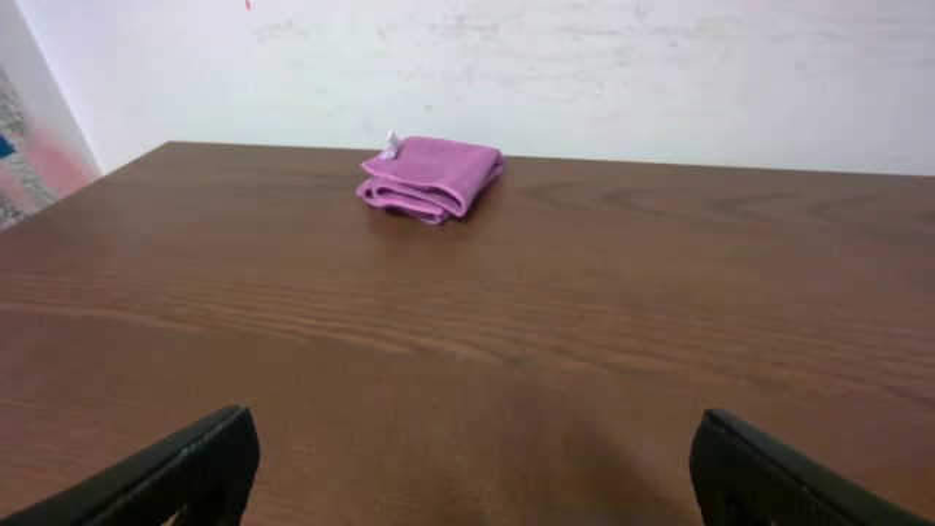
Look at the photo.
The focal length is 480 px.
How far would my fingertips travel in a straight line to get to the purple cloth near [427, 183]?
(a) 0.375 m
(b) 0.228 m
(c) 0.138 m
(d) 0.084 m
(a)
